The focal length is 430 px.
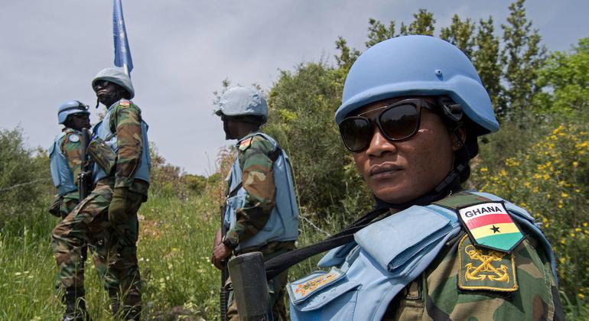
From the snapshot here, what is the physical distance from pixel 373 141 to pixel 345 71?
7488 millimetres

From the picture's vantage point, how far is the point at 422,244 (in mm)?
856

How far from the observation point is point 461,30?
1044 centimetres

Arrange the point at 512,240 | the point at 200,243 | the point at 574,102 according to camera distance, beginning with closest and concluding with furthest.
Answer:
1. the point at 512,240
2. the point at 200,243
3. the point at 574,102

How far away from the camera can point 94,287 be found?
13.3 feet

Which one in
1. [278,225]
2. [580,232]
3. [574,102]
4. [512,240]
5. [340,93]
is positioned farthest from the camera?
[574,102]

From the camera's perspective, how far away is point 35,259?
4.62m

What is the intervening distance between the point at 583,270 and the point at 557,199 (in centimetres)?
73

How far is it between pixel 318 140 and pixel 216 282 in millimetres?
3061

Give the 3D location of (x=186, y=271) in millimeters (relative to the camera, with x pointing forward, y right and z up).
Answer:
(4598, -1161, -1194)

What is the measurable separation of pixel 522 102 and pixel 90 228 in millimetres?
10895

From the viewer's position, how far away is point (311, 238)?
458 cm

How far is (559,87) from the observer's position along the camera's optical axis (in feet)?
32.8

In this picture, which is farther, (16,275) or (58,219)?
(58,219)

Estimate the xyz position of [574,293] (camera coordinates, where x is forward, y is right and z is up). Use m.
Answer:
(3.25, 2.13, -1.01)

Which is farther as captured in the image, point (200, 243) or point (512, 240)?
point (200, 243)

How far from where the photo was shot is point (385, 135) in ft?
3.54

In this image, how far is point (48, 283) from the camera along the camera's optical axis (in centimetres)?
402

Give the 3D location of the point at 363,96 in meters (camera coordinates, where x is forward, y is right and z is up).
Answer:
(1.12, 0.18, 0.17)

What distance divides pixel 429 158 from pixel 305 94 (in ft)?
24.7

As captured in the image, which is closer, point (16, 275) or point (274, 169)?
point (274, 169)

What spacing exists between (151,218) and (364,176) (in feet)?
27.3

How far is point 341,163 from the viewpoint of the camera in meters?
6.58
